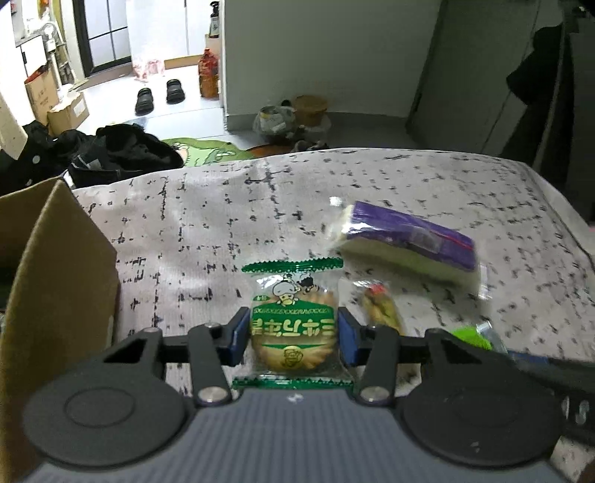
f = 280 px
**Say how far pixel (523, 320) is from pixel (490, 271). (in cm)**
5.5

**What's the distance to pixel (489, 89) from the camera position in cm?**
70.1

**Give an estimate of the distance between pixel (489, 89) and pixel (112, 263). (in cm)**
116.7

**Along the optical axis, what's the offset from pixel (112, 263) to pixel (227, 86) in cm?**
81.3

**What's the 3D distance pixel (426, 144) to pixel (227, 86) in cm?**
94.4

**Is pixel (523, 320) or pixel (257, 113) the nearer one?**
pixel (523, 320)

**How far does the camera sit from pixel (490, 271) in cm?**
19.7

**Depth of pixel (426, 144) from the viewer in cm?**
115.3

